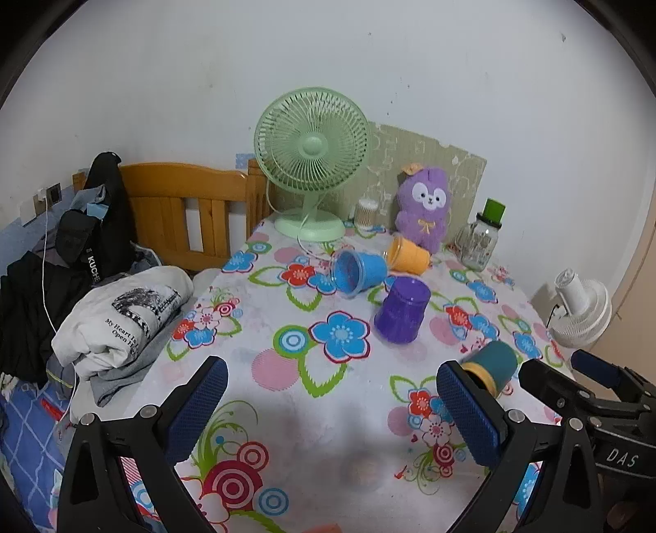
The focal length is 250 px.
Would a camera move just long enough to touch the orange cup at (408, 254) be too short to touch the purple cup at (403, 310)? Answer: No
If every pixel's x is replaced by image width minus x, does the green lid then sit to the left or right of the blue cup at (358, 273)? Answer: Left
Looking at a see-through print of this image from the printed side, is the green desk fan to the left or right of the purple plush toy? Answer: Left
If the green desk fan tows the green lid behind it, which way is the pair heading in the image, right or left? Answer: Left
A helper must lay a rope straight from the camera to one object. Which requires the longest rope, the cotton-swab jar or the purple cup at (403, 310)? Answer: The cotton-swab jar
